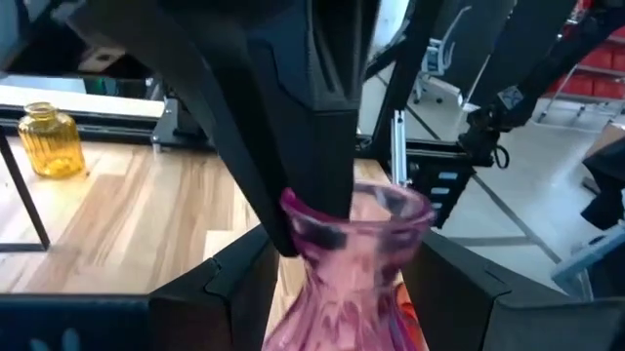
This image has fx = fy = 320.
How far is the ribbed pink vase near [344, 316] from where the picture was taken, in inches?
3.1 in
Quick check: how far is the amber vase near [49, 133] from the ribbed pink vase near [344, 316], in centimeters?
50.1 cm
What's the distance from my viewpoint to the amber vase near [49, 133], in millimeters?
415 mm
